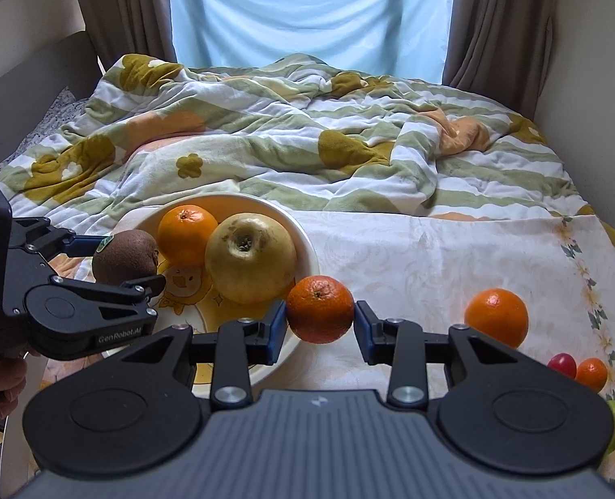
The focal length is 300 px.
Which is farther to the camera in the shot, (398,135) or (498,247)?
(398,135)

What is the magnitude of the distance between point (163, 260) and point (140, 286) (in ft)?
0.261

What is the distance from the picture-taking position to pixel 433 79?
1.198m

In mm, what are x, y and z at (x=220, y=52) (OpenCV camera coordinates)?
(-431, -941, 1189)

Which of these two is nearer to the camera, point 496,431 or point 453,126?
point 496,431

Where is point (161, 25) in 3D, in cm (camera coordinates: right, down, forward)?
(-65.3, -96.5, 93.0)

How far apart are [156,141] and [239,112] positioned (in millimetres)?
242

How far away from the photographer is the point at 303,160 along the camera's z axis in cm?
63.7

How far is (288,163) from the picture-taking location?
2.106ft

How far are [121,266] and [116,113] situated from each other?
0.866 metres

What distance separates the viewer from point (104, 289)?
153mm

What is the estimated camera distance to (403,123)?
2.410 ft

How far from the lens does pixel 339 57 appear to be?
3.834 feet

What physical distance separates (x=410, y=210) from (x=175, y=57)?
1278 mm

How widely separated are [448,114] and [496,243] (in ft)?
2.407

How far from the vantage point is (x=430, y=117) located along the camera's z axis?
722 mm

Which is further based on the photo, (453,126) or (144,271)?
(453,126)

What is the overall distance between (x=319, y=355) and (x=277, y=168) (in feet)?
1.661

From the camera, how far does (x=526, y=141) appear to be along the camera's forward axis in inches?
28.85

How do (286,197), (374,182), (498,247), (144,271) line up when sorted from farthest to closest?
1. (286,197)
2. (374,182)
3. (498,247)
4. (144,271)

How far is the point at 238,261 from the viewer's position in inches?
7.97

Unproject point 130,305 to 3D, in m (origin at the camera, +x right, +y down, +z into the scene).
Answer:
(-0.112, 0.036, 0.165)

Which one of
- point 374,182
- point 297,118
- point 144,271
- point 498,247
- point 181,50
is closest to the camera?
point 144,271
